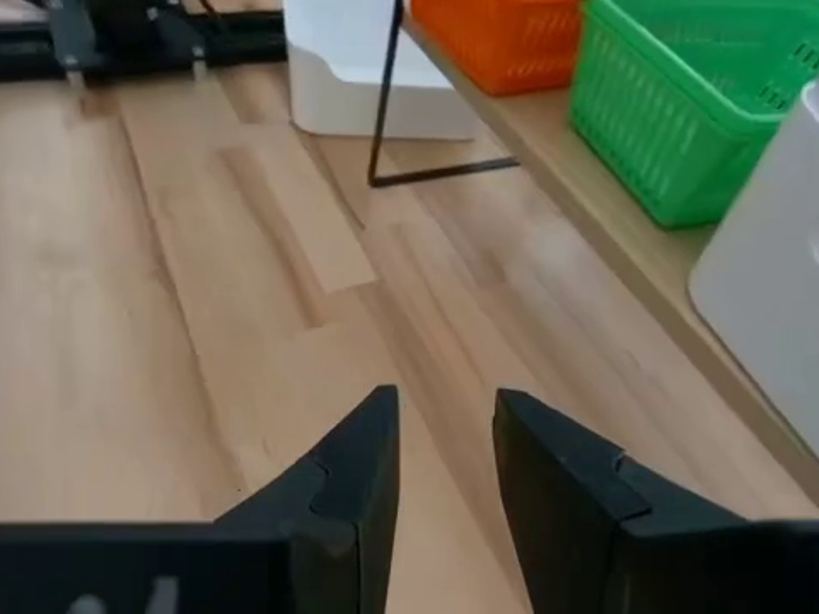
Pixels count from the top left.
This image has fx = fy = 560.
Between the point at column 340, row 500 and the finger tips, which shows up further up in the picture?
the finger tips
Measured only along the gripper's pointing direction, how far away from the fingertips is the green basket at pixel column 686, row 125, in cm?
12.4
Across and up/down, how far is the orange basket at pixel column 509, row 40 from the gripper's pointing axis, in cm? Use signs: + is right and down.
(4.1, -8.5)
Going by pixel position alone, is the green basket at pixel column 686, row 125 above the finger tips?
yes
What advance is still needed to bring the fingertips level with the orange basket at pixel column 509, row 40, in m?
0.204
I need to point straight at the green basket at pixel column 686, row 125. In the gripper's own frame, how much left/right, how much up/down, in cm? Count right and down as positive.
(9.6, -4.8)
